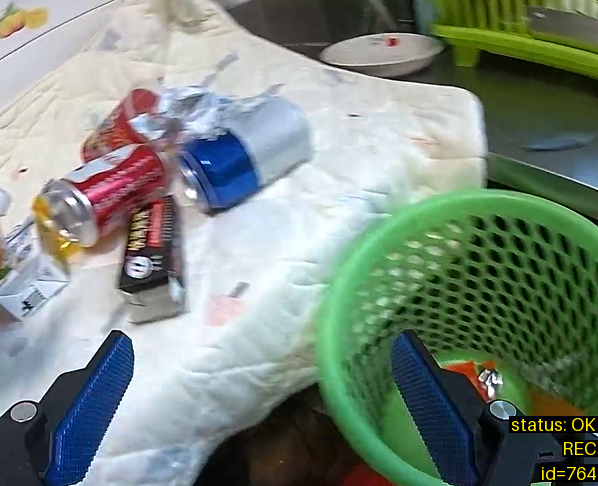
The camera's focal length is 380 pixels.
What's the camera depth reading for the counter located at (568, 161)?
The counter located at (568, 161) sits 283 millimetres from the camera.
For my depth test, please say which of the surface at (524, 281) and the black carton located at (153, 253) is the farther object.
In this photo, of the surface at (524, 281) and the black carton located at (153, 253), the more distant one is the surface at (524, 281).
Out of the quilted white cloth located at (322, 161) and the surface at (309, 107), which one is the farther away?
Of the pair the quilted white cloth located at (322, 161) and the surface at (309, 107), the one farther out is the surface at (309, 107).
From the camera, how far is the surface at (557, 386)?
The image puts the surface at (557, 386) at a depth of 319 millimetres.
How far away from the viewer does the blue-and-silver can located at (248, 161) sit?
Relative to the camera, the blue-and-silver can located at (248, 161) sits at a depth of 294 millimetres.
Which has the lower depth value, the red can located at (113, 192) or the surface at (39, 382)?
Of the red can located at (113, 192) and the surface at (39, 382), the camera is closer to the surface at (39, 382).
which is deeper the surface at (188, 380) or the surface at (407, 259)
Of the pair the surface at (188, 380) and the surface at (407, 259), the one farther out is the surface at (407, 259).
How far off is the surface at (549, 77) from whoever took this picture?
The surface at (549, 77) is at a depth of 407 millimetres.
